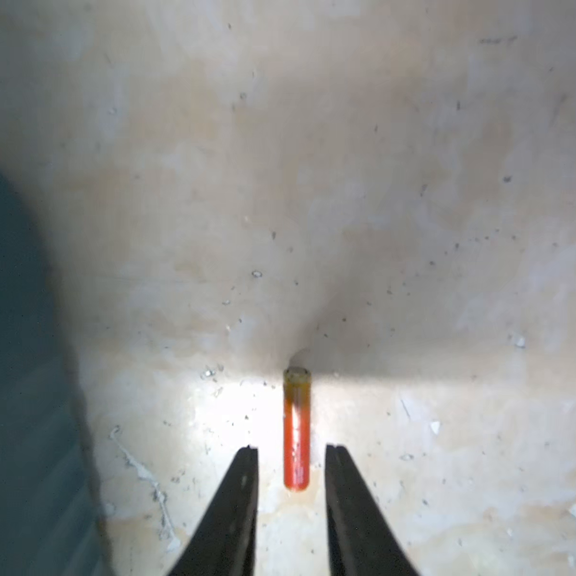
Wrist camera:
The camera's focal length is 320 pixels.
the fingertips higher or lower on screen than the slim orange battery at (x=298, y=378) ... Lower.
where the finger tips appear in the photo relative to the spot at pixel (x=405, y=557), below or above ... Above.
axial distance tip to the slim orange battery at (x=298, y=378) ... 2.6cm.
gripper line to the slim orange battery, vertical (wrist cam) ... Up by 0.9cm.
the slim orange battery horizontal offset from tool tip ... Right by 0.7cm.
